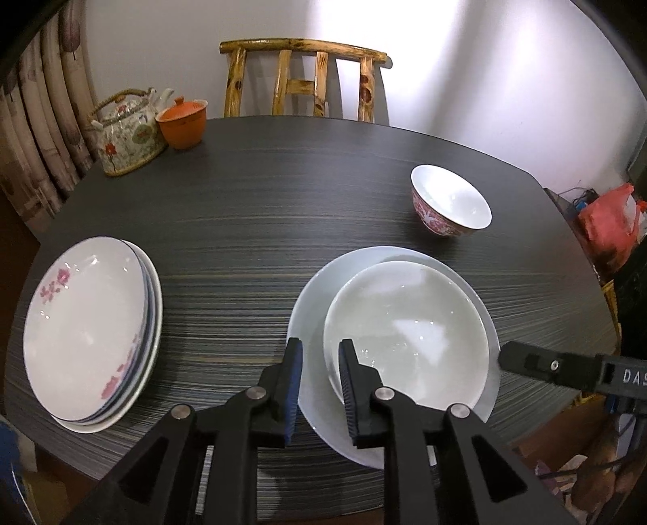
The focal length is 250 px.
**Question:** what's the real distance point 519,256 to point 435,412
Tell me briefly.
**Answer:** About 36.4 cm, straight-line.

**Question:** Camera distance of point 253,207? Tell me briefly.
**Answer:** Roughly 26.8 cm.

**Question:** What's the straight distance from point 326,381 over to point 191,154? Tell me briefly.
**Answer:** Close to 38.1 cm.

